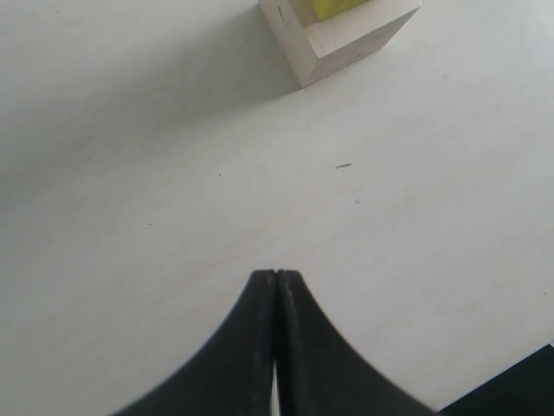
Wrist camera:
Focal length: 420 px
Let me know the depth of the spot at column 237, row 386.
The camera's distance to the spot at column 237, row 386 comes out to 65 millimetres.
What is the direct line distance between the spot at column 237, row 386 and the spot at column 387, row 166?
Straight-line distance, the spot at column 237, row 386 to the spot at column 387, row 166: 314 millimetres.
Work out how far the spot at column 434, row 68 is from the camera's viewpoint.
From the lens, the spot at column 434, row 68 is about 364 millimetres away.
